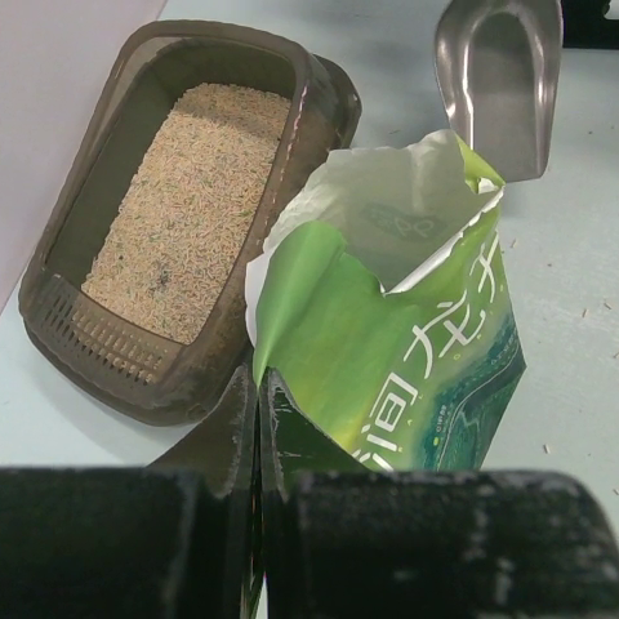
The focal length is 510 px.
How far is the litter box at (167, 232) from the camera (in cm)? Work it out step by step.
Real size ≈ 34.2 cm
Endpoints: (88, 393), (266, 33)
Size in the image = √((266 - 88)² + (393 - 33)²) = 402 px
Distance = focal length × real size / size in the image = 510 × 34.2 / 402 = 43.4 cm
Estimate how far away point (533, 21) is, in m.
0.337
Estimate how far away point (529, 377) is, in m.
0.378
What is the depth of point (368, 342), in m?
0.189
